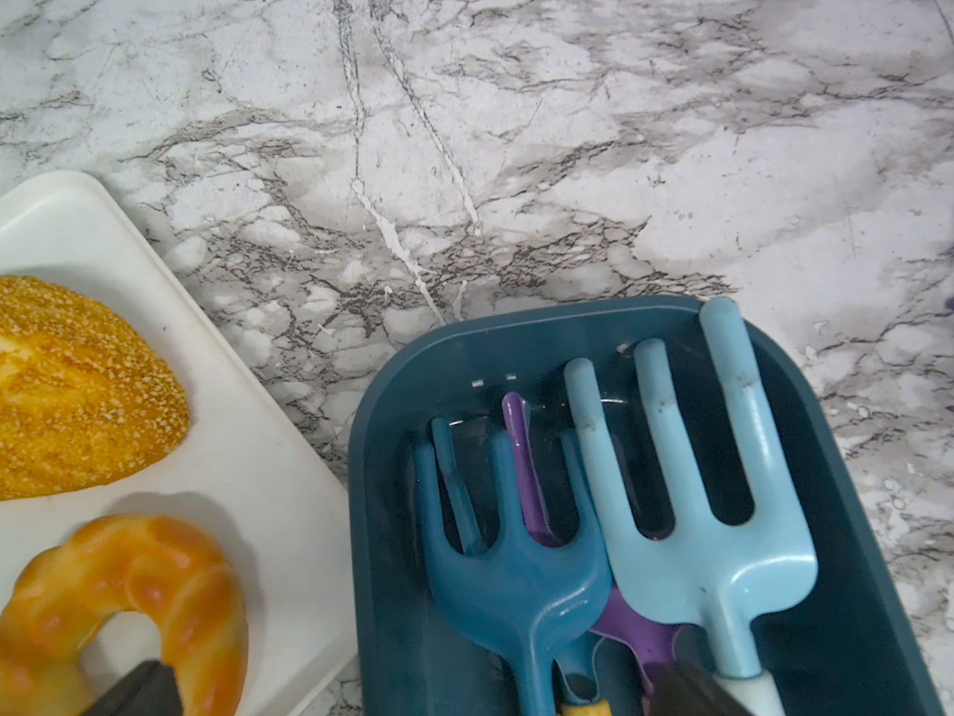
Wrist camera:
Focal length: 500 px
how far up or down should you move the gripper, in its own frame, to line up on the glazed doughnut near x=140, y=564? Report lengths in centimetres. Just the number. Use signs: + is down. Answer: 5.9
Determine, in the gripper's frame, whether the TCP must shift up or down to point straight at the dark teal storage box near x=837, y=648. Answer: down
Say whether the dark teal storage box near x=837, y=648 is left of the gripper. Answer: no
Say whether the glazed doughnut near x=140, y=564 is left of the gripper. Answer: yes
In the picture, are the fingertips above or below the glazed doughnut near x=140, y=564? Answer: below
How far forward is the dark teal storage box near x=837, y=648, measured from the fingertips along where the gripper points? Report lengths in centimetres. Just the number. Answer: 5.0
